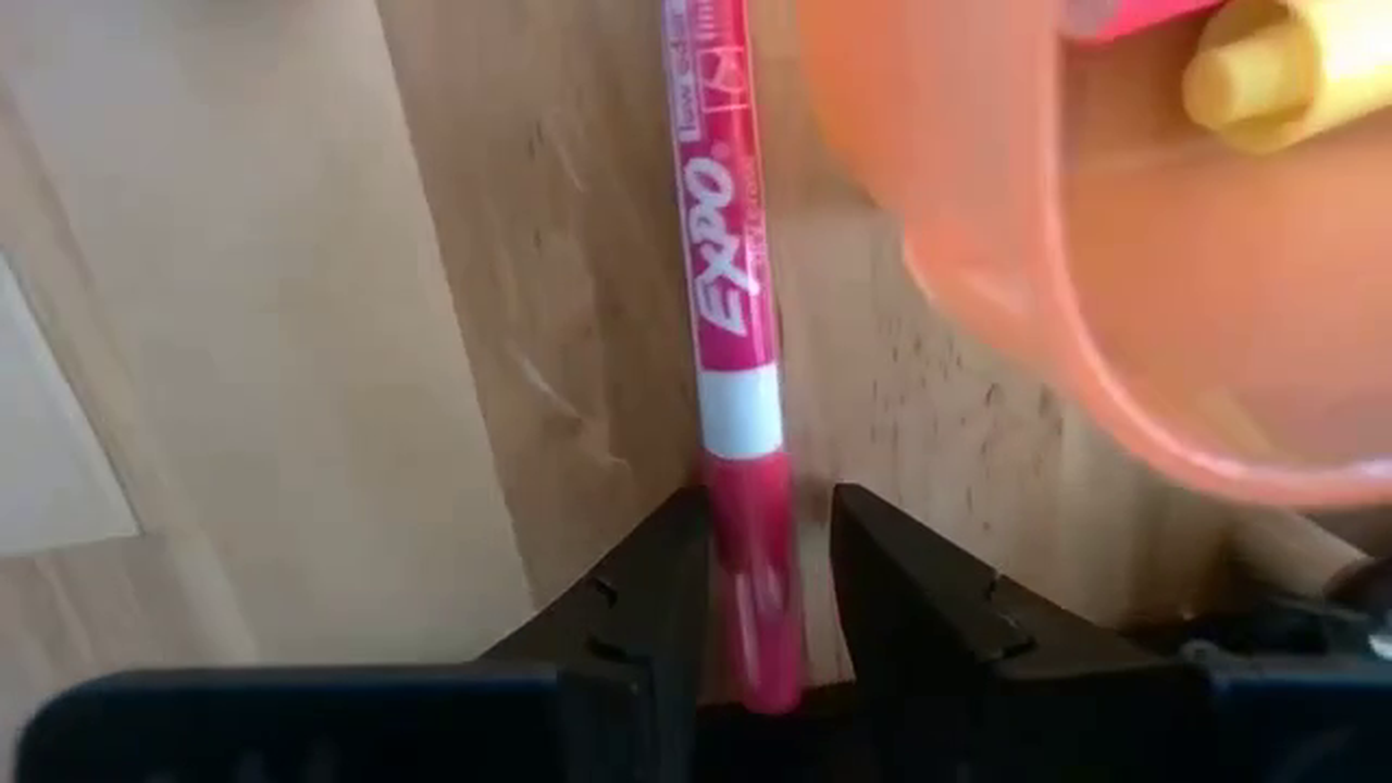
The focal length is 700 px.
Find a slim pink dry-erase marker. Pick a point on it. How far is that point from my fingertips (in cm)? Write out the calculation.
Where the fingertips would meet: pixel (779, 510), depth ~ 10.9 cm
Slim pink dry-erase marker: pixel (771, 684), depth ~ 10.5 cm
Ahead = object depth - fingertip depth = 10.5 - 10.9 = -0.4 cm
Right of the fingertips ~ -0.2 cm
Down from the fingertips ~ 2.5 cm
Distance = sqrt(ahead**2 + right**2 + down**2) = sqrt((-0.4)**2 + (-0.2)**2 + 2.5**2) = 2.5 cm
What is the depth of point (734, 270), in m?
0.09
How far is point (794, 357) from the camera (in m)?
0.11
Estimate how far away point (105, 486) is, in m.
0.10
